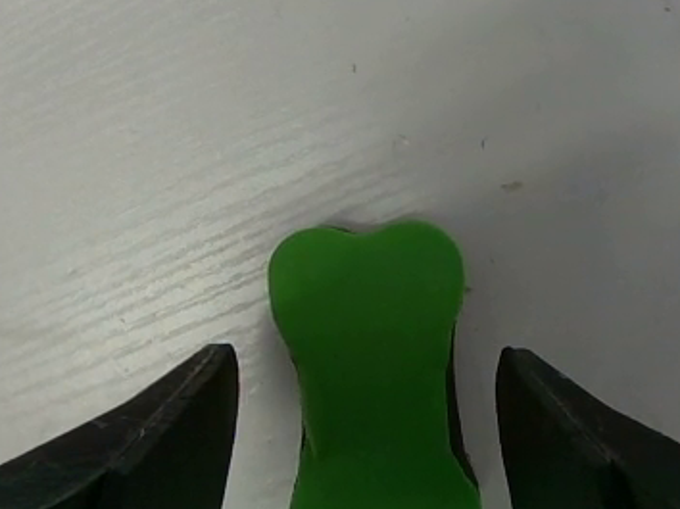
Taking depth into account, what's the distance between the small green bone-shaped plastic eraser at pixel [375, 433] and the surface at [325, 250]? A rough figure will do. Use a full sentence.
A straight line from the small green bone-shaped plastic eraser at pixel [375, 433] to the surface at [325, 250] would be 0.04 meters long.

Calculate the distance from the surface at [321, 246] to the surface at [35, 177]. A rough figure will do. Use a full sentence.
Measured point to point, the surface at [321, 246] and the surface at [35, 177] are 0.07 meters apart.

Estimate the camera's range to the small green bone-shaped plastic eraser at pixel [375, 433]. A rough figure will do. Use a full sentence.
The small green bone-shaped plastic eraser at pixel [375, 433] appears at a camera distance of 0.15 meters.

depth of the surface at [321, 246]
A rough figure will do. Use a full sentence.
The z-distance from the camera to the surface at [321, 246] is 0.15 meters.

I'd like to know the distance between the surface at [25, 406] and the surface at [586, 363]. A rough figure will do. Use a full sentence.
A string stretched from the surface at [25, 406] to the surface at [586, 363] would measure 0.13 meters.

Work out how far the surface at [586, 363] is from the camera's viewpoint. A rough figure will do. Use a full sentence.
The range from the camera to the surface at [586, 363] is 0.16 meters.

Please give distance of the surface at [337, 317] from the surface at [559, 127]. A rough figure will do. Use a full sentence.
The 3D distance between the surface at [337, 317] and the surface at [559, 127] comes to 0.06 meters.

